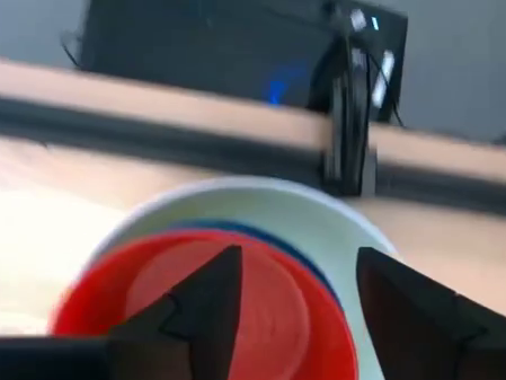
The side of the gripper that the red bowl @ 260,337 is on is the left.
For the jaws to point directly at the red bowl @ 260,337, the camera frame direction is down.
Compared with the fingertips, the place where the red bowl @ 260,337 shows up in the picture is lower.
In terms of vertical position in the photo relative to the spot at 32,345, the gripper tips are further up.
